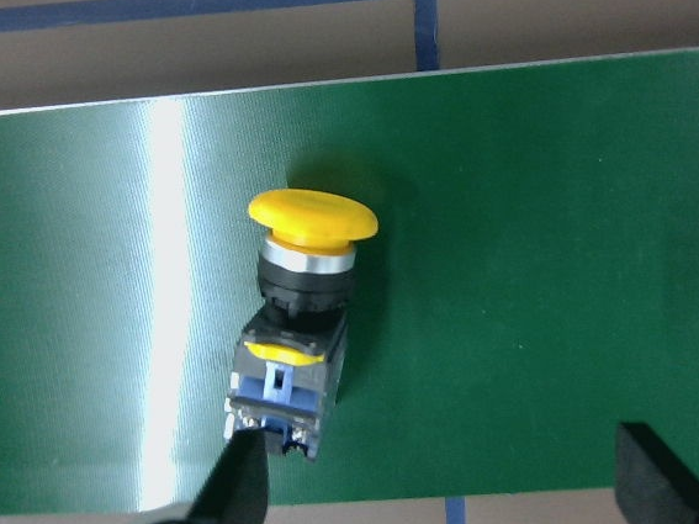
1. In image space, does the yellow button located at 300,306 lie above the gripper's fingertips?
Yep
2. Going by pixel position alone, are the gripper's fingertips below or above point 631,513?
Above
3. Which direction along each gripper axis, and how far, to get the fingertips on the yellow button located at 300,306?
Left 4.0 cm, up 3.5 cm and forward 1.3 cm
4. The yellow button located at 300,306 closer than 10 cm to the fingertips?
Yep
